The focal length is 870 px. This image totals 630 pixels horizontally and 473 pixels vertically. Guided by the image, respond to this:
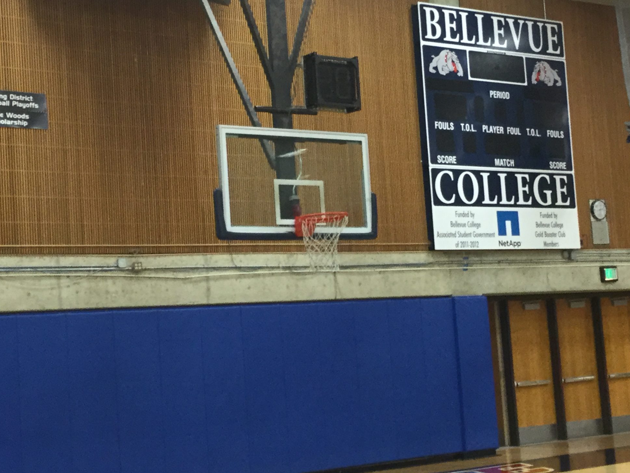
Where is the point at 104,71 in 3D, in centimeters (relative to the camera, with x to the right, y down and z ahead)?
(-254, -199, 1047)

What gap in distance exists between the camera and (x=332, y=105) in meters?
9.11

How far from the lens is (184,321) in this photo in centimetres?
1045

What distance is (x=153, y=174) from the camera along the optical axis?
1066 centimetres

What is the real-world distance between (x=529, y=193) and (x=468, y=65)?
6.99ft

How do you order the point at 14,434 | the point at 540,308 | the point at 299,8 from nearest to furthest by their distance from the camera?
the point at 14,434, the point at 299,8, the point at 540,308

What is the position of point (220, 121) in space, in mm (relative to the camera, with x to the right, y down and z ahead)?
(-1217, -1480, 11187)

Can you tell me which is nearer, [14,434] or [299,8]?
[14,434]

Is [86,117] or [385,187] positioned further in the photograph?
[385,187]

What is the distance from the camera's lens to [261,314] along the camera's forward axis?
10.9 m

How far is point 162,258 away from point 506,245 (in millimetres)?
5193

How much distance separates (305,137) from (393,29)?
13.3 ft

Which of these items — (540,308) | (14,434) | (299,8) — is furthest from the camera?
(540,308)

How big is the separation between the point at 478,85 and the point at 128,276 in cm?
595

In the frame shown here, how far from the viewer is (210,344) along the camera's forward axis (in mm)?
10563

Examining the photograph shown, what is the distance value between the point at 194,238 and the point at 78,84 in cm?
231

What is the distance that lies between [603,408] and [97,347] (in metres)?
8.71

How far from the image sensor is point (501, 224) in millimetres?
12799

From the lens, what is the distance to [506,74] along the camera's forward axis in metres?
13.1

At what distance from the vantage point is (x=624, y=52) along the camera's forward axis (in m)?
12.3

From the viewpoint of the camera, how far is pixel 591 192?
45.7 ft

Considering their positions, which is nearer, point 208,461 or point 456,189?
point 208,461

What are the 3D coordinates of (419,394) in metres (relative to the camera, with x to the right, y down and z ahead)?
(1.44, 2.18, 11.93)
